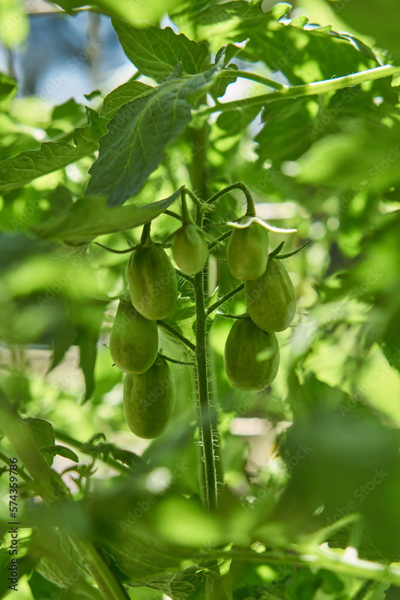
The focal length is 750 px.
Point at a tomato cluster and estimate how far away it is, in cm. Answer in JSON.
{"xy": [144, 340], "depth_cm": 35.4}
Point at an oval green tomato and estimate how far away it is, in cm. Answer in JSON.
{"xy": [149, 401], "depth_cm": 37.7}
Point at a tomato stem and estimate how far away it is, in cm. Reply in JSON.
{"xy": [205, 395], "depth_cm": 35.2}
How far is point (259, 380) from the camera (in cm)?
36.7
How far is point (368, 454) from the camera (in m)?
0.236
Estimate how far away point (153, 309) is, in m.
0.329
